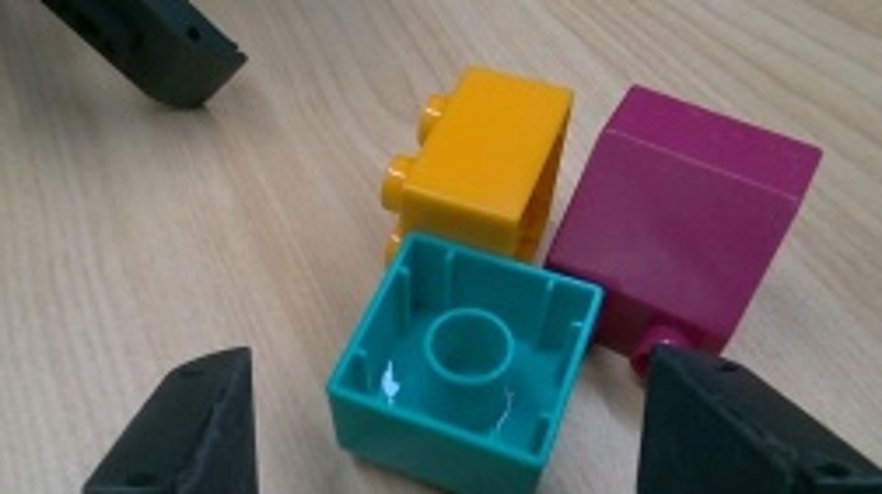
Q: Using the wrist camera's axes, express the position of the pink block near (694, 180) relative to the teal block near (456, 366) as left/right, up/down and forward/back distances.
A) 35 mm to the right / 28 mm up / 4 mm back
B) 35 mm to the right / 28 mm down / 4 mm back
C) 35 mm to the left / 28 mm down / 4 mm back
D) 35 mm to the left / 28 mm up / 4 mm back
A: A
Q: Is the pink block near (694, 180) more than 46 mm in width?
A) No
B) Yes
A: A
